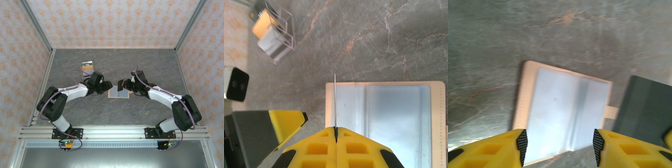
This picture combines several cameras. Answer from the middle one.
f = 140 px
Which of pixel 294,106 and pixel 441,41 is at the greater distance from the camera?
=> Pixel 294,106.
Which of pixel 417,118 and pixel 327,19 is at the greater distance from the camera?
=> Pixel 327,19.
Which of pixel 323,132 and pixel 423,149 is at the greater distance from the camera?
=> Pixel 423,149.
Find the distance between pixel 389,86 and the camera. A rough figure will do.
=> About 16cm.
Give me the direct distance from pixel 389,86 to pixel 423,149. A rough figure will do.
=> About 7cm.
